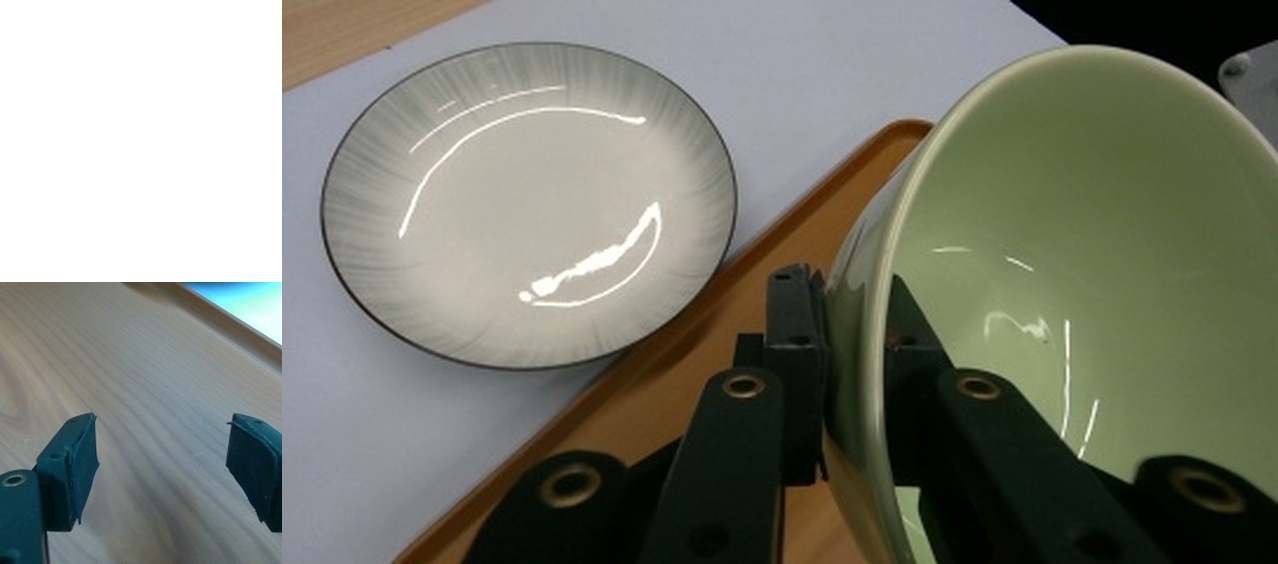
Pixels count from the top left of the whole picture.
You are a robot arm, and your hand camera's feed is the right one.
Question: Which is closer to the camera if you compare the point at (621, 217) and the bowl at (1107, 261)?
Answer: bowl at (1107, 261)

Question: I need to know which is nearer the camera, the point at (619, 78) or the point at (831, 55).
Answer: point at (619, 78)

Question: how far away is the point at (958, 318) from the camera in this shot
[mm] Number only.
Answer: 160

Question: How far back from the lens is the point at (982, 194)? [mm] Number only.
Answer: 143

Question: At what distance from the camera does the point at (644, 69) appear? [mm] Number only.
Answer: 285

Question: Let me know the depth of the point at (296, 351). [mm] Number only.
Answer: 219

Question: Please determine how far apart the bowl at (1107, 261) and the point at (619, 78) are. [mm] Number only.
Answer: 256

